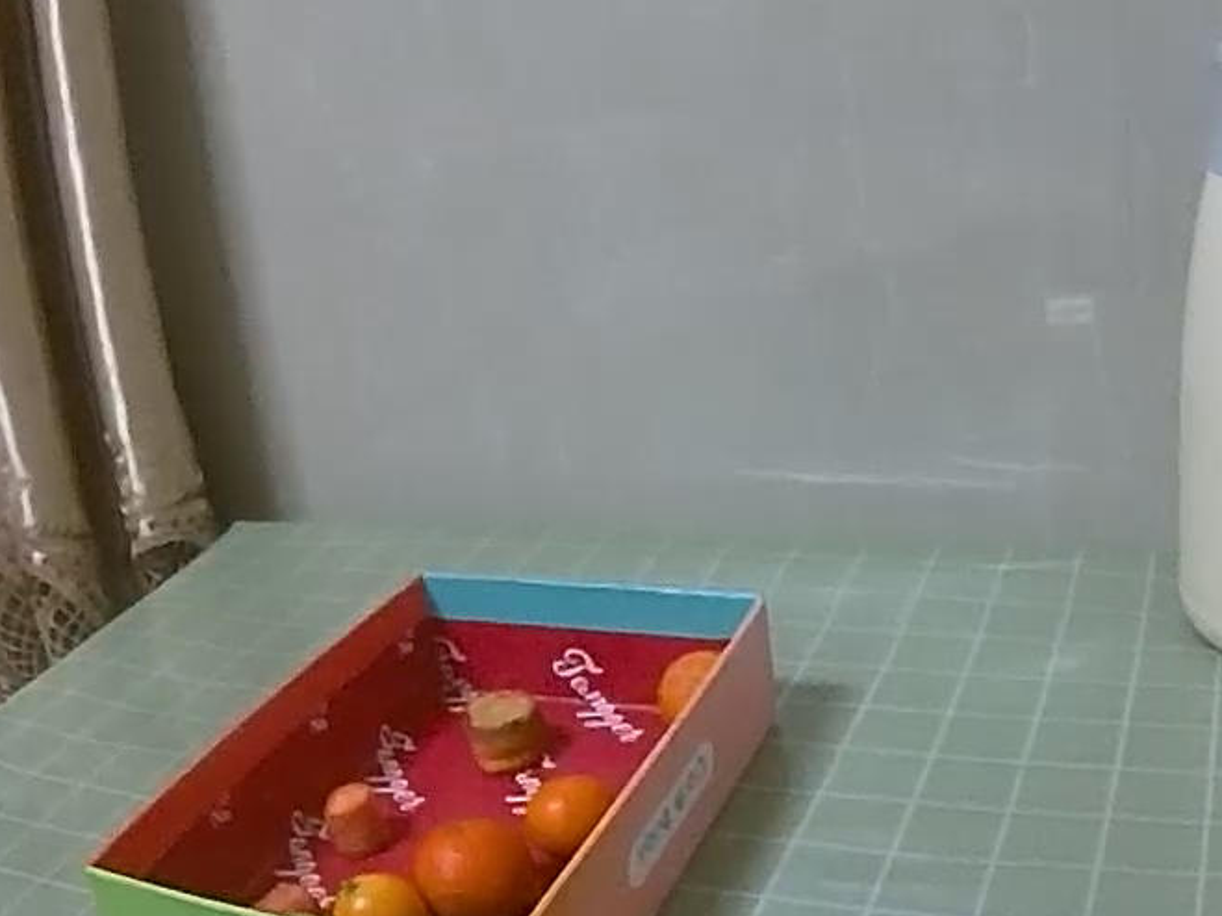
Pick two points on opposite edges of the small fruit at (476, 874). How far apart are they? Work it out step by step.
Real size ≈ 4.0 cm
Edges: (428, 904), (528, 844)
Size in pixels = √((528 - 428)² + (904 - 844)²) = 117 px
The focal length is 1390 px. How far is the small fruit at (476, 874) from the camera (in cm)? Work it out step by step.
Distance from the camera = focal length · real size / size in pixels = 1390 · 4.0 / 117 = 47.5 cm
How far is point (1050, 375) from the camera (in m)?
0.705
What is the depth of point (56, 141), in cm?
73.1
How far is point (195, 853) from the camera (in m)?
0.463
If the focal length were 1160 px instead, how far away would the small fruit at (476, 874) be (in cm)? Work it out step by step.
Distance from the camera = focal length · real size / size in pixels = 1160 · 4.0 / 117 = 39.7 cm
